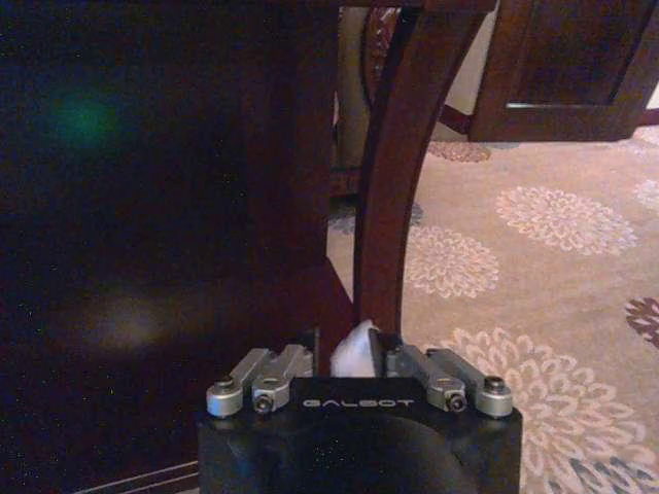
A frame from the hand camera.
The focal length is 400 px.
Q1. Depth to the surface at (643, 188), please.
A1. 1.59 m.

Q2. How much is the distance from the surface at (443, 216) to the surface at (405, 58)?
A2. 1.03 m.

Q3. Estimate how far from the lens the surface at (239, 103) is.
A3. 0.70 m.

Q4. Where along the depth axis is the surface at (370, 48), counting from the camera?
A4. 1.02 m.

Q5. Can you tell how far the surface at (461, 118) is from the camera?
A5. 2.00 m.

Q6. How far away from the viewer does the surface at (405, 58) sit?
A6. 0.37 m.

